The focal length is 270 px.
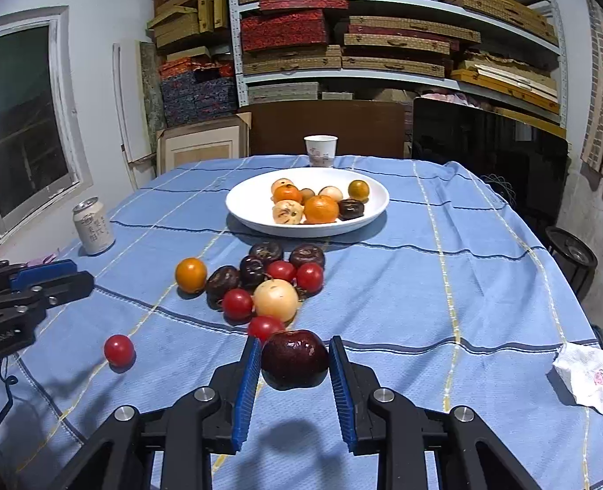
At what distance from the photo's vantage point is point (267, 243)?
12.49 inches

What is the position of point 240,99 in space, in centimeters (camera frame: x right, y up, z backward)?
(-34.1, 84.5, -137.8)

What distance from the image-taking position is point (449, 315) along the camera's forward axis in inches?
9.05

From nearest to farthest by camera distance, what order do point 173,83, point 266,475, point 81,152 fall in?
point 266,475
point 81,152
point 173,83

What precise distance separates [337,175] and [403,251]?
237 millimetres

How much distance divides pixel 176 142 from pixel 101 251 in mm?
1338

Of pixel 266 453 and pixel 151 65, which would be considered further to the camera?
pixel 151 65

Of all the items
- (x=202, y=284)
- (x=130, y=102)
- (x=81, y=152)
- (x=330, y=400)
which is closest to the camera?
(x=330, y=400)

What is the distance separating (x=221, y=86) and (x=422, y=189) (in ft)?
4.660

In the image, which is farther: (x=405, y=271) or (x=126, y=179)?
(x=126, y=179)

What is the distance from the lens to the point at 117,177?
130.8 centimetres

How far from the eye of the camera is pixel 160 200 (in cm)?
54.8

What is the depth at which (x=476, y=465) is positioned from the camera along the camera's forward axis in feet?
0.121

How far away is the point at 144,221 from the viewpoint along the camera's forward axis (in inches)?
18.13

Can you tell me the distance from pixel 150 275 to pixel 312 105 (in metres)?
1.278

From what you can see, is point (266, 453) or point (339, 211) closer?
point (266, 453)

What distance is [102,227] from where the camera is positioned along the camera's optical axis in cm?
37.0

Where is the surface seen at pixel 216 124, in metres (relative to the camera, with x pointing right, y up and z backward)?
(-0.480, 0.704, -1.400)

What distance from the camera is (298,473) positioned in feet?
0.405

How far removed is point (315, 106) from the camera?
1.297 m

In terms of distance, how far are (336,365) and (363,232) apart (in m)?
0.295

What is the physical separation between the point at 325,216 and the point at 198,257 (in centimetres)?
17.6

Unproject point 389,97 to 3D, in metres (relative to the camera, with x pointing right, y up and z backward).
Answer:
(0.464, 0.798, -1.241)
